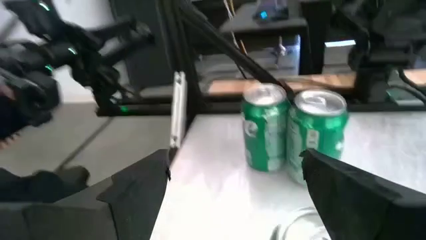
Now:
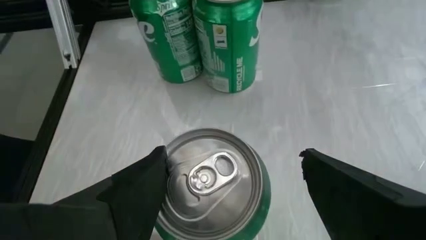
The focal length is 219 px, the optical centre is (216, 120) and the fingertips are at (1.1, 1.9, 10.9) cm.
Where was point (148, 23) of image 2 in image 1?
[253, 122]
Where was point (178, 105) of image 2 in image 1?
[262, 190]
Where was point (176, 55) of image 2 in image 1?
[268, 148]
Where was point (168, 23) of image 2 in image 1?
[268, 124]
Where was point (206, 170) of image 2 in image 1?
out of view
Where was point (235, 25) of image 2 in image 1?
[326, 132]
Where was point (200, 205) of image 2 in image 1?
out of view
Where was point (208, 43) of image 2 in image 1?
[299, 143]
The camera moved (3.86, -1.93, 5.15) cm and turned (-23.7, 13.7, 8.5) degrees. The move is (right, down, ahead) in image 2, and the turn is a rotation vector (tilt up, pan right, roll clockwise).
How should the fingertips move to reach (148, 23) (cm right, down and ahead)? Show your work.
Match in image 1: (253, 122)
Lens distortion: small
With the camera's turn undone = (253, 122) rotated by (23.7, -13.7, -8.5) degrees = (193, 25)
Shift in x = 193 − 148 = 45 px
Pixels from centre = 193 − 216 = -23 px
Depth = (focal length × move right − pixels from centre × move ahead) ÷ shift = (219 × 3.86 − (-23) × 5.15) ÷ 45 = (845.34 − (-118.45)) ÷ 45 = 963.79 ÷ 45 = 21.4 cm
Right of the camera = (x − centre x) × depth ÷ focal length = (148 − 216) × 21.4 ÷ 219 = -6.6 cm
Down from the camera = (y − centre y) × depth ÷ focal length = (23 − 120) × 21.4 ÷ 219 = -9.5 cm
From the fingertips = (right, down, depth) − fingertips = (-6.6, -9.5, 21.4) − (1.1, 1.9, 10.9) = (-7.7, -11.4, 10.5) cm
Between the fingers? no
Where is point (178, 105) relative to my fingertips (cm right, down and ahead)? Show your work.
Match in image 1: (262, 190)
Lens distortion: small
With the camera's turn undone = (262, 190) rotated by (23.7, -13.7, -8.5) degrees = (210, 93)
Shift in x = 210 − 178 = 32 px
Pixels from centre = 210 − 216 = -6 px
Depth = (focal length × move right − pixels from centre × move ahead) ÷ shift = (219 × 3.86 − (-6) × 5.15) ÷ 32 = (845.34 − (-30.9)) ÷ 32 = 876.24 ÷ 32 = 27.4 cm
Right of the camera = (x − centre x) × depth ÷ focal length = (178 − 216) × 27.4 ÷ 219 = -4.8 cm
Down from the camera = (y − centre y) × depth ÷ focal length = (105 − 120) × 27.4 ÷ 219 = -1.9 cm
From the fingertips = (right, down, depth) − fingertips = (-4.8, -1.9, 27.4) − (1.1, 1.9, 10.9) = (-5.9, -3.8, 16.5) cm
Between the fingers? no
